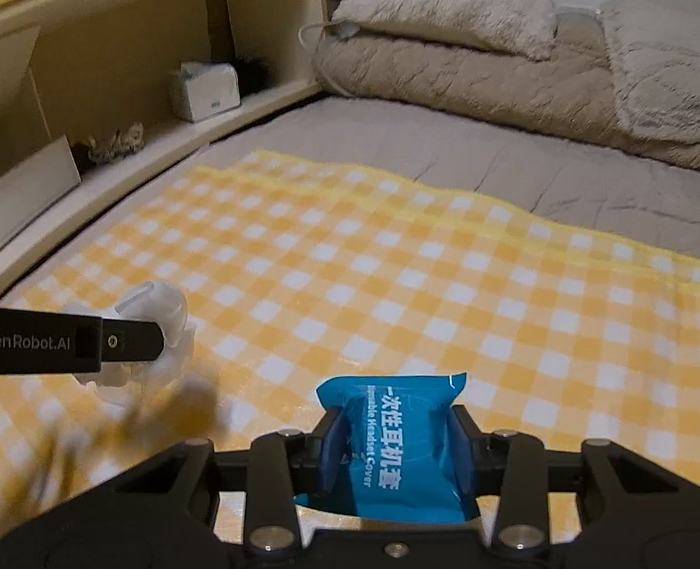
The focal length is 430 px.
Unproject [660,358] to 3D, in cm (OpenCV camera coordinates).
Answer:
(20.3, 4.7, 22.3)

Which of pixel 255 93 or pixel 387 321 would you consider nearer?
pixel 387 321

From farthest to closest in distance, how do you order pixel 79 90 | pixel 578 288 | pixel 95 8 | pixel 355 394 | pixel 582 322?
pixel 79 90 > pixel 95 8 > pixel 578 288 > pixel 582 322 > pixel 355 394

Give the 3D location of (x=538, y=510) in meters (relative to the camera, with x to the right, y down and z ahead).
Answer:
(0.029, 0.036, 0.056)

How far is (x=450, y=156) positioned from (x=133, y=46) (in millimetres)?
600

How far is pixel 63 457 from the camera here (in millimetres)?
204

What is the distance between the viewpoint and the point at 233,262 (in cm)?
34.8

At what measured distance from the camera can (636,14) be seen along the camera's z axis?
527 mm

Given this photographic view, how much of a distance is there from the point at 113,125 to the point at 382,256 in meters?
0.60

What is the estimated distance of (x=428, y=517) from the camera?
11.1 cm

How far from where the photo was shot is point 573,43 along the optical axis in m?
0.57

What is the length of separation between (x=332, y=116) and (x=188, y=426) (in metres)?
0.55

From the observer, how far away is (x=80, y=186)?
0.49 metres

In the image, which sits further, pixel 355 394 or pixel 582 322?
pixel 582 322

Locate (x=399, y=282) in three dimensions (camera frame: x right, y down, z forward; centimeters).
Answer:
(3.6, -0.1, 31.5)

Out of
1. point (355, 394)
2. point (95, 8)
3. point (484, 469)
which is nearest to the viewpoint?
point (484, 469)

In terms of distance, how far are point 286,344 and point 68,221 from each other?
1.098ft

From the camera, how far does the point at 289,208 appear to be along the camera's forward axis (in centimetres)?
40.7

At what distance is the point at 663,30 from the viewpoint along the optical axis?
1.563ft

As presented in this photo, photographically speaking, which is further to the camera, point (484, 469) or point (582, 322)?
point (582, 322)

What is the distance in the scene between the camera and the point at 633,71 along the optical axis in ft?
1.56

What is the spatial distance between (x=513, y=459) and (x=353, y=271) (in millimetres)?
258

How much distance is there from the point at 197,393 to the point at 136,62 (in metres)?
0.68
